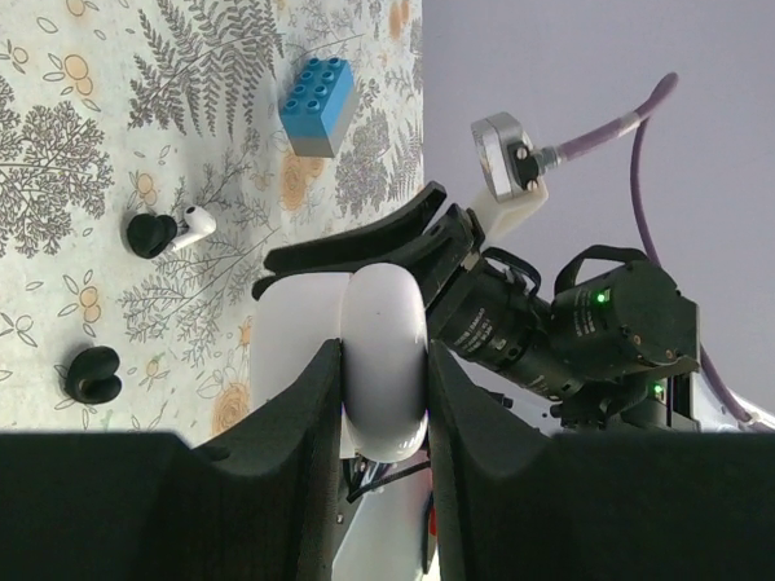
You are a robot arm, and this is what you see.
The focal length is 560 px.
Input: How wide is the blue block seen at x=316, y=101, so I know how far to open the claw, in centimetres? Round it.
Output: 4 centimetres
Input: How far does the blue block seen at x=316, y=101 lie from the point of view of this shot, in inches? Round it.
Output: 15 inches
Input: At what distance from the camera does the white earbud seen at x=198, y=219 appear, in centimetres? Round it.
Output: 30 centimetres
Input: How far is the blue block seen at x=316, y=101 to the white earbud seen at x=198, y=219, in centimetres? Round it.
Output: 13 centimetres
